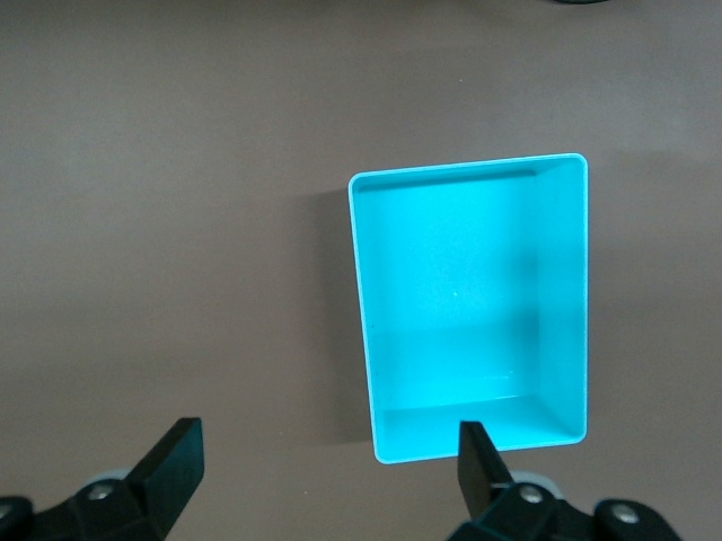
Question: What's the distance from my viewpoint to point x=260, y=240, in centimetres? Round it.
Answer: 54 cm

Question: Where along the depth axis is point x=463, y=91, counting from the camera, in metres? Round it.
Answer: 0.51 m

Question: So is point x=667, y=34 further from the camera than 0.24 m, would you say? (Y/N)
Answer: Y

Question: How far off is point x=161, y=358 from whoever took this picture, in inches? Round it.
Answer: 22 in

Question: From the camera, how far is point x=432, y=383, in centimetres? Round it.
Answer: 57 cm

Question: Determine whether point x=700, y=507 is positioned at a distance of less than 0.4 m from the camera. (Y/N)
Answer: N

